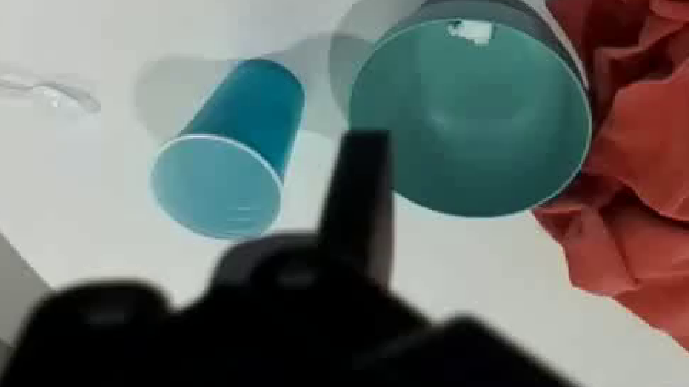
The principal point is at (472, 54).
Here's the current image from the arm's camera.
[request] how far is the blue cup from the camera along each axis (x right, y down, z forward)? give three numbers in inches.
[reply] -6.2, 2.3, 27.5
